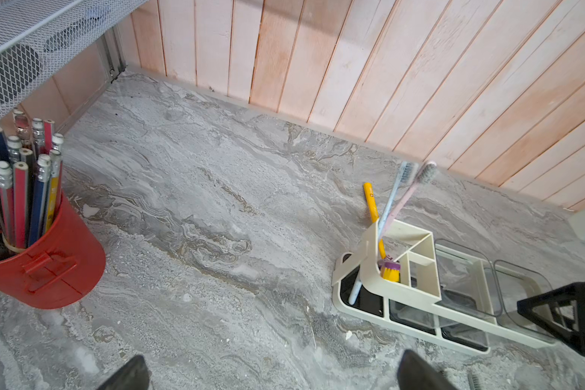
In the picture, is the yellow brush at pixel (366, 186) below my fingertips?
no
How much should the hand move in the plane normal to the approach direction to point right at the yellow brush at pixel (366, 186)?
right: 6.7 inches; down: 2.8 inches
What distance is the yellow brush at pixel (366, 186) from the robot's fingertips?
16.5 inches
